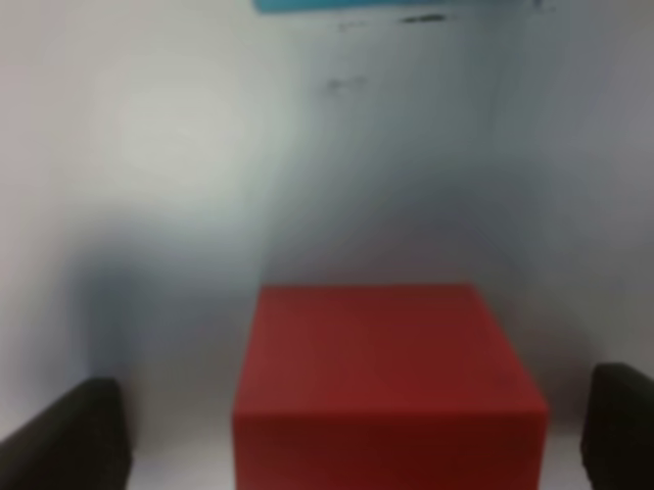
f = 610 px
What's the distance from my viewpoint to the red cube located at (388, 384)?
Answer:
I'd estimate 9 centimetres.
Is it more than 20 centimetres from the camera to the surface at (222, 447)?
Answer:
No
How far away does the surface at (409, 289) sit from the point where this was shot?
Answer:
Close to 12 centimetres.
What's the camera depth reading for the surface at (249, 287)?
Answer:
Close to 12 centimetres.
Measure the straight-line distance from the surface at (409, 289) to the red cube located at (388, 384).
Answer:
approx 4 centimetres
